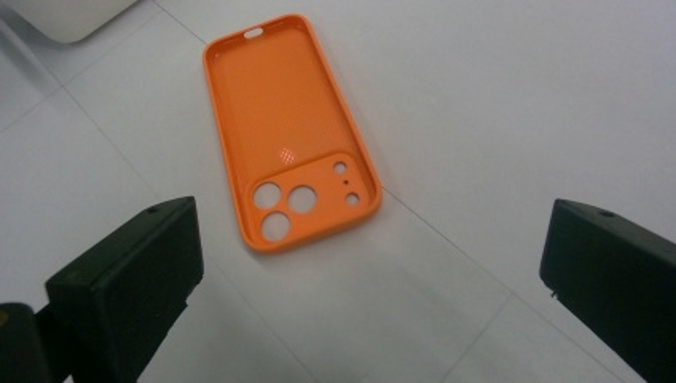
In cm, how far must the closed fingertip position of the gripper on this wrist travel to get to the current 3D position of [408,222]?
7.5

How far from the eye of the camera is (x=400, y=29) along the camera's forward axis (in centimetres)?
22.9

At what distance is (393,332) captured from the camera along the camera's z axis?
163 mm

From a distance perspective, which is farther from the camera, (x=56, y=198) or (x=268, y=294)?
(x=56, y=198)

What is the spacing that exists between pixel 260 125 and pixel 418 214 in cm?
10.8

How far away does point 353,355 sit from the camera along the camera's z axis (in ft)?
0.530

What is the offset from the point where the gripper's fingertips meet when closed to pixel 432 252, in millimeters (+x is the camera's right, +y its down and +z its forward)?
(39, 25, 62)

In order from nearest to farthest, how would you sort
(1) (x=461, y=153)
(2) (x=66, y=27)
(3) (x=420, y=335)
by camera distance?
(3) (x=420, y=335), (1) (x=461, y=153), (2) (x=66, y=27)

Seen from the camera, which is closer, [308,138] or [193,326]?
[193,326]

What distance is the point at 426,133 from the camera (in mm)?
199

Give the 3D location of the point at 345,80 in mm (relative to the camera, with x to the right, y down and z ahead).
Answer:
(5, -70, 219)

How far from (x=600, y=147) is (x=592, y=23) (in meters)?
0.088

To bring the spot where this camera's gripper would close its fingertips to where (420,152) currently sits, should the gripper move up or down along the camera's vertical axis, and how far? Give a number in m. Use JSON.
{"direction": "up", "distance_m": 0.028}

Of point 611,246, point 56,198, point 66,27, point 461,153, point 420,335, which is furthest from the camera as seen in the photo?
point 66,27

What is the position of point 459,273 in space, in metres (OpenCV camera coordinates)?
(0.060, 0.040, 0.169)

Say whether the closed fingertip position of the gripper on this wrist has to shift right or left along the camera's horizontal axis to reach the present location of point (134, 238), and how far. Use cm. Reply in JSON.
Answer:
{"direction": "left", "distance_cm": 5.0}

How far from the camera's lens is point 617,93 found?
19.4 centimetres

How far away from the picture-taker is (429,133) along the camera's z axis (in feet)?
0.651

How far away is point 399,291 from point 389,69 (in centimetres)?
13.5

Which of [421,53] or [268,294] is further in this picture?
[421,53]

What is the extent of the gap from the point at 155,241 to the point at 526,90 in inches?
8.24

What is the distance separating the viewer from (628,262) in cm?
6.9

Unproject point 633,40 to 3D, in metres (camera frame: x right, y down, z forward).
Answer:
(0.177, -0.090, 0.206)

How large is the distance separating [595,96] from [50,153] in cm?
33.7

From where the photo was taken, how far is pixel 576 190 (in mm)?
177

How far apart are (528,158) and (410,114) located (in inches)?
2.70

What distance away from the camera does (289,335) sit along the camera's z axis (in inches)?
6.61
